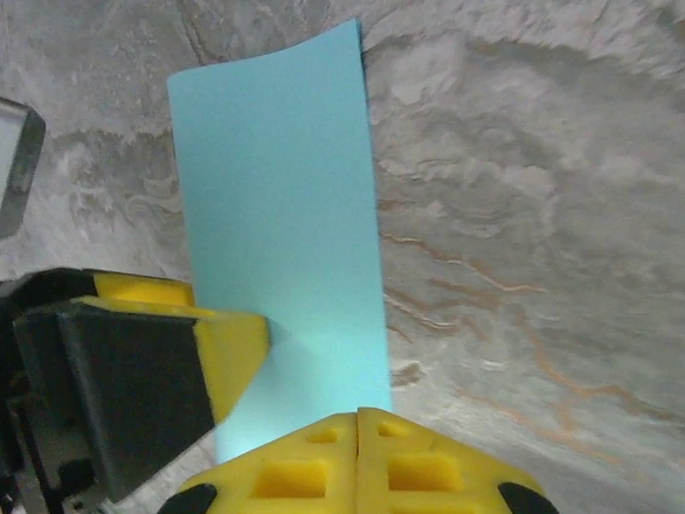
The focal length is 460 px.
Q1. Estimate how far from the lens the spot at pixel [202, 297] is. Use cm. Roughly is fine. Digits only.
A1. 23

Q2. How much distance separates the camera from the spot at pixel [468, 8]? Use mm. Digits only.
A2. 112

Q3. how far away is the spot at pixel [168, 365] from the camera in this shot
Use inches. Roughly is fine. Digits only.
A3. 5

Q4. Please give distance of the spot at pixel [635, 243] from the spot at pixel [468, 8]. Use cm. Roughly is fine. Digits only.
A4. 7

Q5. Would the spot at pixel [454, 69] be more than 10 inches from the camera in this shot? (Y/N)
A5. N.

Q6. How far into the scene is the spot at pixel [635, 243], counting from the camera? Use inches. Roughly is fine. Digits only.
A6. 4

